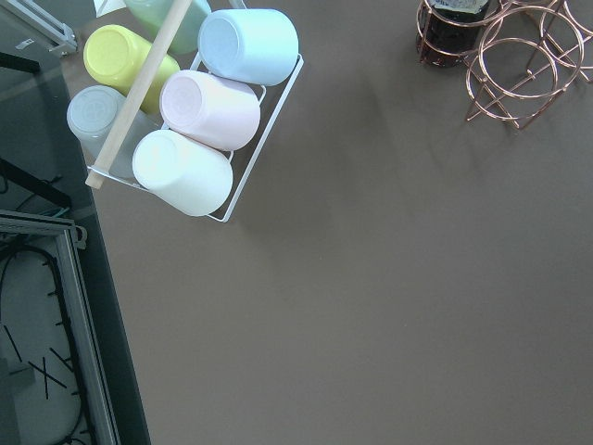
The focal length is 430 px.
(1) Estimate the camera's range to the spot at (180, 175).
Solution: It's about 0.39 m away.
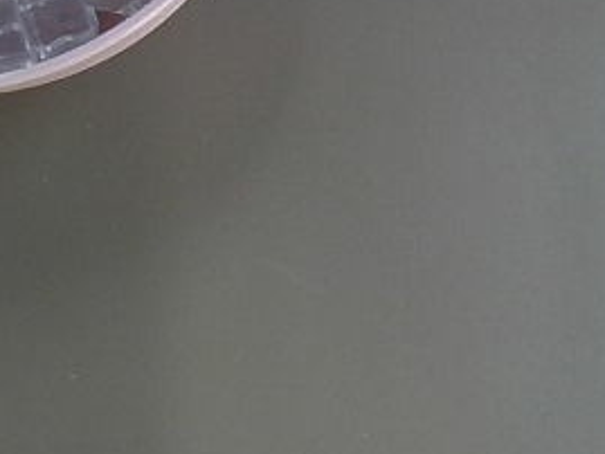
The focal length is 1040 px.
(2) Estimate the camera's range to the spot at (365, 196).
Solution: It's about 0.37 m away.
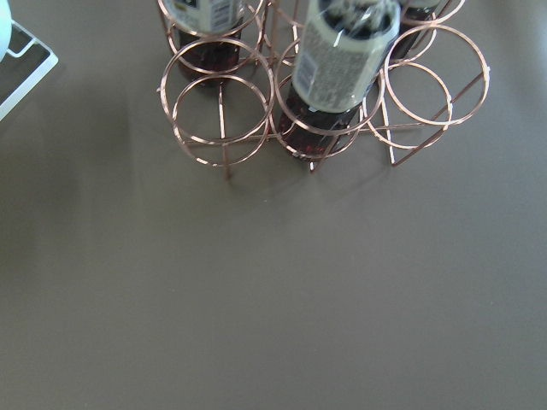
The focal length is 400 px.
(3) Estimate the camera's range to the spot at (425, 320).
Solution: It's about 0.38 m away.
